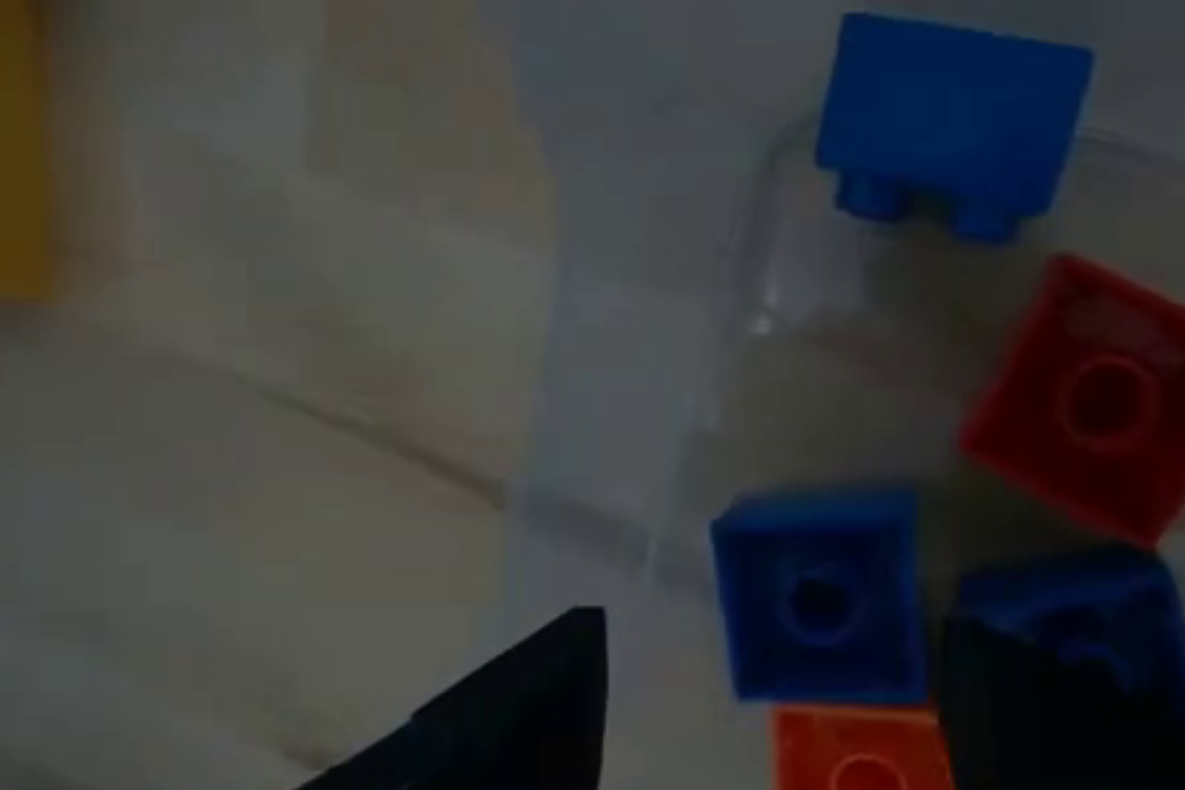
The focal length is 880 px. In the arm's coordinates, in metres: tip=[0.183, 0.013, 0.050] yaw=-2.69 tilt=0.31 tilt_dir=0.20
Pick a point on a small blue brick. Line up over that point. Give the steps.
Small blue brick: at (812, 550)
Spot straight below the gripper: (824, 555)
Offset right in the image ≈ -0.002 m
Offset up in the image ≈ 0.001 m
Image right, in the arm's axes = (cos(yaw), sin(yaw)) = (cos(-2.69), sin(-2.69)) = (-0.900, -0.436)
Image up, in the arm's axes = (-sin(yaw), cos(yaw)) = (0.436, -0.900)
Move = offset right · image right + offset up · image up = -0.002 · (-0.900, -0.436) + 0.001 · (0.436, -0.900) = (0.002, 0.000) m
New position = tip + move = (0.183, 0.013) + (0.002, 0.000) = (0.185, 0.013) m
Distance to move = √(0.002² + 0.000²) = 0.002 m
Lined up before moving (within 0.02 m)? 0.002 < 0.02, so yes
